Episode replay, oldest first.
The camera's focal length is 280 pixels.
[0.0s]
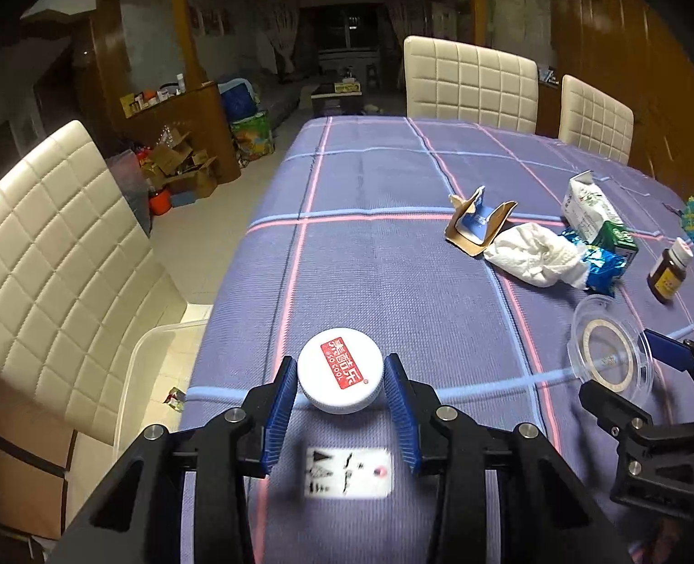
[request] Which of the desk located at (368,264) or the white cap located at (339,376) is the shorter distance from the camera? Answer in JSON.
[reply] {"value": "white cap"}
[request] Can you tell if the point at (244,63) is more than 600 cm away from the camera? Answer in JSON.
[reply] {"value": false}
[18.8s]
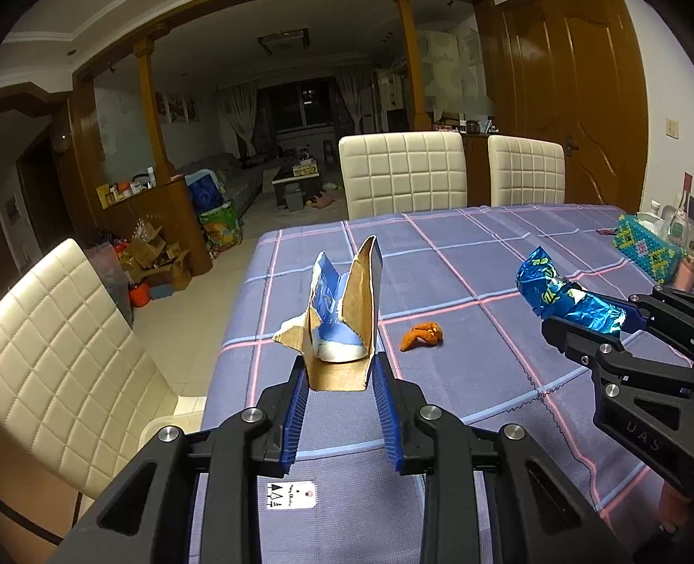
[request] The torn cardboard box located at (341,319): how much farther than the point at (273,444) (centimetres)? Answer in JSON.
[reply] {"value_cm": 5.2}
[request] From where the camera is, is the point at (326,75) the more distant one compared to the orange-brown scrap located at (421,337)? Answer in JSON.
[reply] {"value": true}
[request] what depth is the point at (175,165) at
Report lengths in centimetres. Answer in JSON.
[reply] {"value_cm": 318.4}
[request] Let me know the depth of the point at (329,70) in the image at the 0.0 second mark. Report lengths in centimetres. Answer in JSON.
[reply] {"value_cm": 455.9}
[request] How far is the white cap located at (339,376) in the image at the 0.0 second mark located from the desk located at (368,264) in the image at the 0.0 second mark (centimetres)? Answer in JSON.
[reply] {"value_cm": 11.1}
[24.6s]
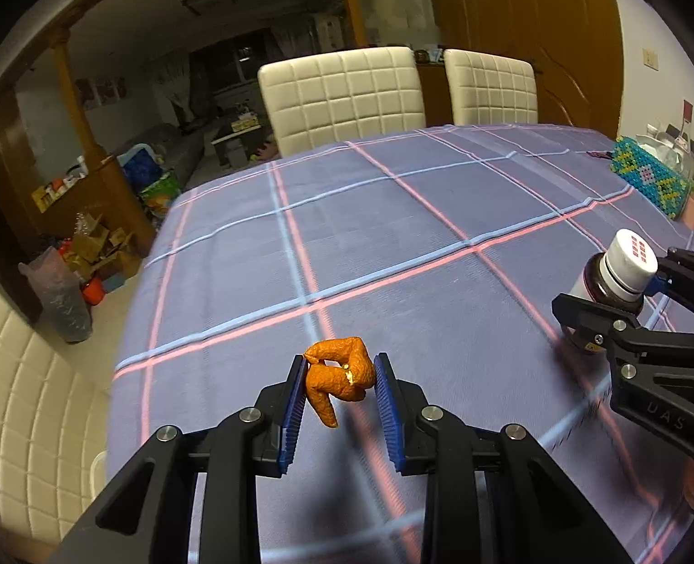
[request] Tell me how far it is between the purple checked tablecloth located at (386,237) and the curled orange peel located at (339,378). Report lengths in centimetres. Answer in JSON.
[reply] {"value_cm": 18.7}
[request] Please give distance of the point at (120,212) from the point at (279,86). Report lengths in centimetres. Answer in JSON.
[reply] {"value_cm": 188.2}
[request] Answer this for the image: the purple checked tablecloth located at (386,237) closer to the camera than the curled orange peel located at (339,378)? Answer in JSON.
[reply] {"value": false}
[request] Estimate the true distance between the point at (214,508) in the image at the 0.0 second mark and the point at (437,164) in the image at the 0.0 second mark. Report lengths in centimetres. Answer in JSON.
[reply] {"value_cm": 38.5}
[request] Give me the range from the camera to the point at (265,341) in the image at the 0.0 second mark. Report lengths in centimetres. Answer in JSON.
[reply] {"value_cm": 16.9}
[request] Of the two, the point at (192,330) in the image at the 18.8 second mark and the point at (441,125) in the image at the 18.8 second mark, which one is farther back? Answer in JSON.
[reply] {"value": "point at (441,125) in the image at the 18.8 second mark"}
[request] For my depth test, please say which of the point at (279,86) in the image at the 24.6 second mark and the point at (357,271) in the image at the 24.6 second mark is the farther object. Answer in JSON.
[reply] {"value": "point at (279,86) in the image at the 24.6 second mark"}
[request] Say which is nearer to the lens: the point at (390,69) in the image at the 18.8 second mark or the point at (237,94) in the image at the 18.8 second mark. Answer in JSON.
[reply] {"value": "point at (390,69) in the image at the 18.8 second mark"}
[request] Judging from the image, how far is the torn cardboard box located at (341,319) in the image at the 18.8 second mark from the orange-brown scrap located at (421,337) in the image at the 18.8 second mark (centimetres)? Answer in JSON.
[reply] {"value_cm": 22.0}
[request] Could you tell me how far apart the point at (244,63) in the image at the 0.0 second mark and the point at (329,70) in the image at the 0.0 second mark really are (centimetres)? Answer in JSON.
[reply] {"value_cm": 184.7}
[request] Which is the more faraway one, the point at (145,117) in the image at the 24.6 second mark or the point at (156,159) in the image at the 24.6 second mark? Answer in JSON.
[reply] {"value": "point at (145,117) in the image at the 24.6 second mark"}
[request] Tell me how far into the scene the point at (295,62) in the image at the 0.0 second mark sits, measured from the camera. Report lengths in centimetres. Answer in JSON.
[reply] {"value_cm": 433.7}
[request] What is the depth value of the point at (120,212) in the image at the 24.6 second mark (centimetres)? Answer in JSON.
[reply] {"value_cm": 155.4}
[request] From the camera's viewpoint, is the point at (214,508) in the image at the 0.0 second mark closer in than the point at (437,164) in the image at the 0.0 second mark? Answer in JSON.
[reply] {"value": true}
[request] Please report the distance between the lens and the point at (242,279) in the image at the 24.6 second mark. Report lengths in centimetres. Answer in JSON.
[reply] {"value_cm": 25.3}
